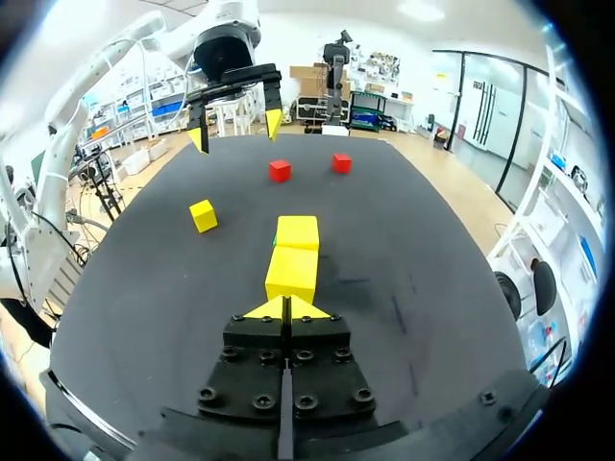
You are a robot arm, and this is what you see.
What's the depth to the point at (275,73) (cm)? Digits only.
21.3
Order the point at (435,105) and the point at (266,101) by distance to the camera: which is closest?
point at (266,101)
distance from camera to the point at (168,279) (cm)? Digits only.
20.8
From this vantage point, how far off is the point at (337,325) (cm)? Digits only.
6.8
